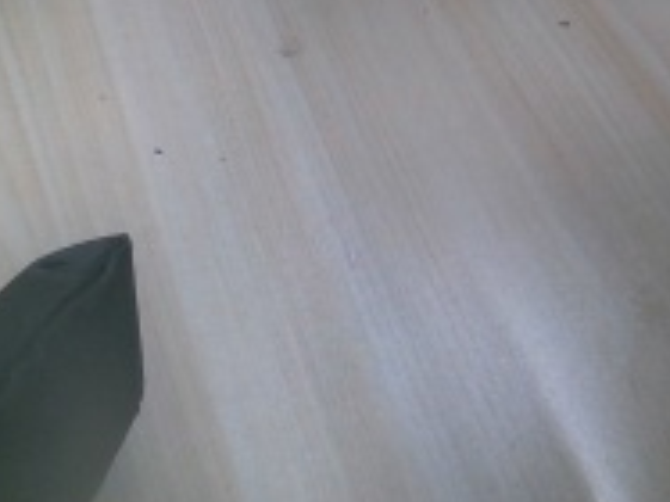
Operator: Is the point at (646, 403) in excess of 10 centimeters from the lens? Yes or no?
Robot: yes
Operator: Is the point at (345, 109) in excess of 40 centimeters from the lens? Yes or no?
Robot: no
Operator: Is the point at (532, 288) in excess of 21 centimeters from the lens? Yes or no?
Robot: no
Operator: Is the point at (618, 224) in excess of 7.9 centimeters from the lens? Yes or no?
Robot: yes
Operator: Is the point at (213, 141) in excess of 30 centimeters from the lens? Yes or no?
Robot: no
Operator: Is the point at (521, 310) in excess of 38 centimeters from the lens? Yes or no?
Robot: no
